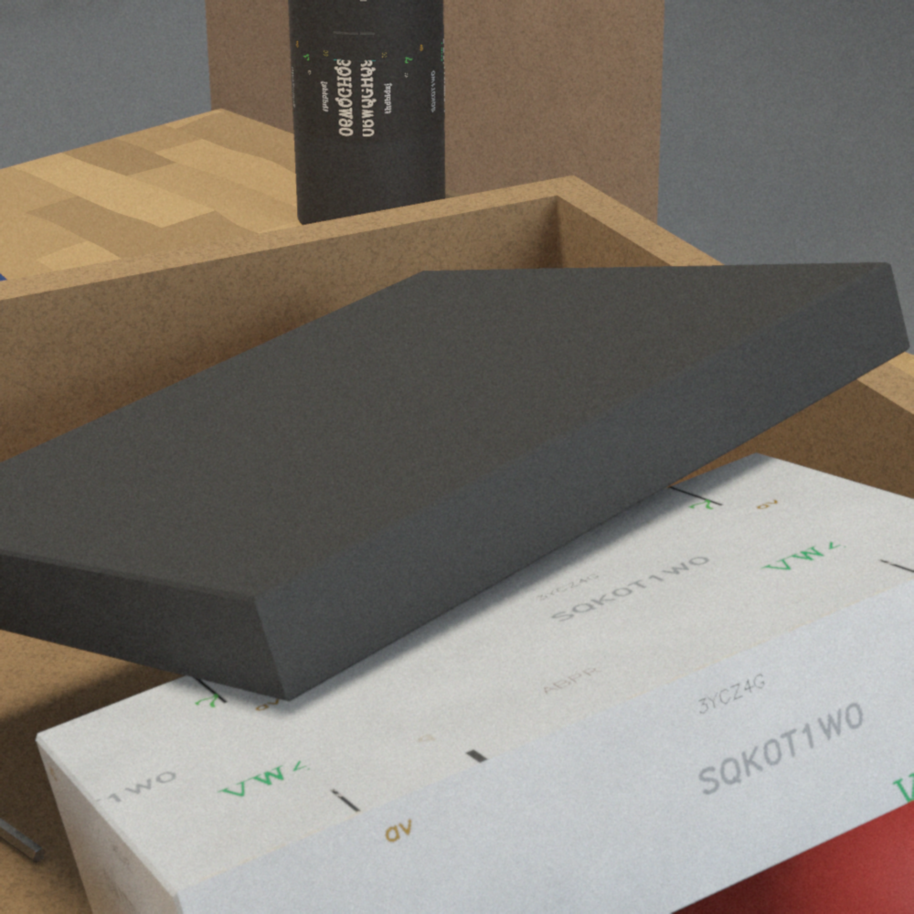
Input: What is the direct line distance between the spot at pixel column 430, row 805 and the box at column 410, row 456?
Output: about 120 millimeters
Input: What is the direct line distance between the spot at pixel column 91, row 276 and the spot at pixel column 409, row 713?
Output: about 290 millimeters
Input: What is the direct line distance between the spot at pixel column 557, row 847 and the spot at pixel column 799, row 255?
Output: about 2803 millimeters
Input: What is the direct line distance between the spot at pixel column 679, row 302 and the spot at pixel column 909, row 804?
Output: about 151 millimeters
